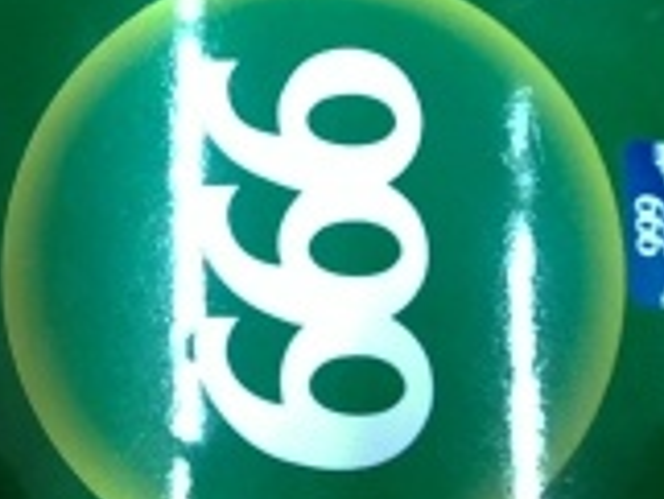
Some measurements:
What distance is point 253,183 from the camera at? 0.080 metres.
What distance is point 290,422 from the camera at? 0.076 metres.
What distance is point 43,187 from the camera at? 0.078 metres.
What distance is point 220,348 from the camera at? 0.077 metres.
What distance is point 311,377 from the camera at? 0.077 metres.
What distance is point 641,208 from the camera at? 0.084 metres.
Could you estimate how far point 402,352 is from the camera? Its depth is about 0.079 metres.
